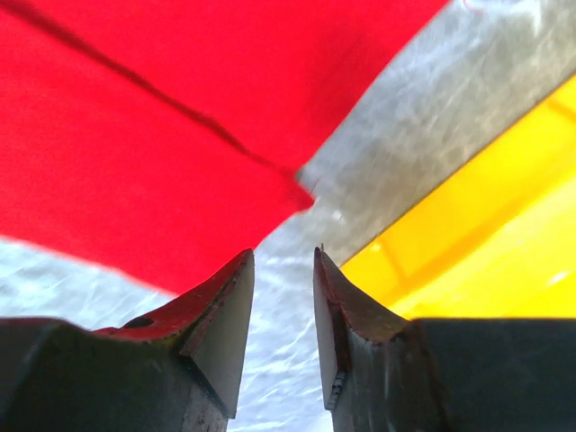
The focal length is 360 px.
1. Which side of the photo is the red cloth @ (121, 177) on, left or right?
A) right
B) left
B) left
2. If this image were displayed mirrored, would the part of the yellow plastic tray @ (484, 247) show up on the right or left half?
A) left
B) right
A) left
